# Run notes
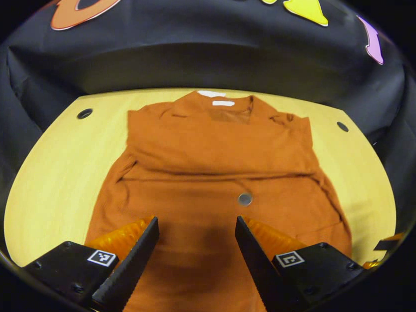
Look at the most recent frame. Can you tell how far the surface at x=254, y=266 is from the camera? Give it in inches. 3.1
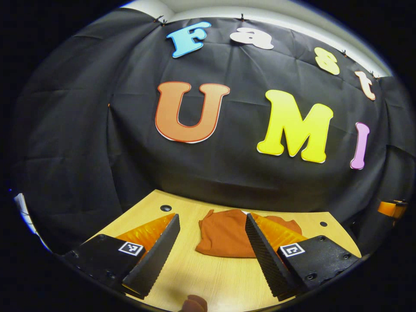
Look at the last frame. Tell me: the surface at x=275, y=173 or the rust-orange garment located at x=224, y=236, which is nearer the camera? rust-orange garment located at x=224, y=236
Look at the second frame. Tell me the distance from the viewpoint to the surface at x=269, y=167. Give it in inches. 21.0
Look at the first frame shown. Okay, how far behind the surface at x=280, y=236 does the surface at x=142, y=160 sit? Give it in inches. 4.8
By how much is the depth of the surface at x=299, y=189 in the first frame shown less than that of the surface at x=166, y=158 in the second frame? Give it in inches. 16.2
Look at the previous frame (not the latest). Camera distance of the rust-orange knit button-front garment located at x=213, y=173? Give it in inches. 8.2
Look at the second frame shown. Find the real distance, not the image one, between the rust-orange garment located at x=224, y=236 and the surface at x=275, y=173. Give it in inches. 14.1
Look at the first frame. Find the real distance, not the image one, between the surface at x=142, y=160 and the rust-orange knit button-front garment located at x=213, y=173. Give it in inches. 3.9
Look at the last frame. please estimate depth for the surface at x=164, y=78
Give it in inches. 21.4
